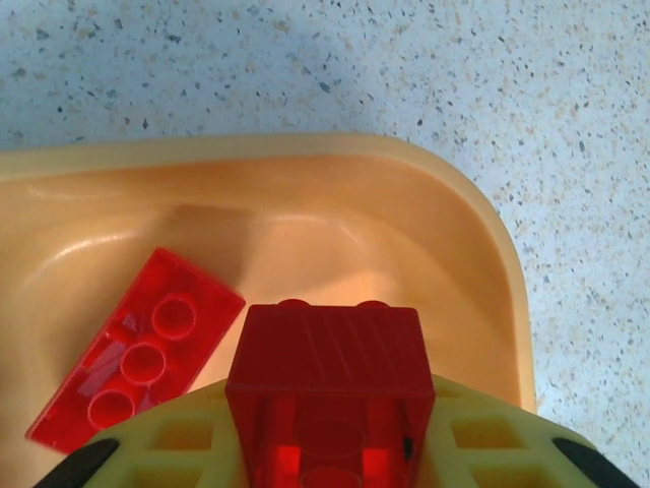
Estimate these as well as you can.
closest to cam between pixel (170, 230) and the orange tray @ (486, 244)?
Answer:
The orange tray @ (486, 244).
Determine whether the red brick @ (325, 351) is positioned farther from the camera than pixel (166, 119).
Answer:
No.
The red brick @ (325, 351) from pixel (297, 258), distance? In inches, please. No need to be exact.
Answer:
3 in.
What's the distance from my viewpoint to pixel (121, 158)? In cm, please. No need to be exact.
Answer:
8 cm.
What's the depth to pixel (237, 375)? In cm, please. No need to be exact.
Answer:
6 cm.
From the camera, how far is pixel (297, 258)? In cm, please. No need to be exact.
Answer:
15 cm.
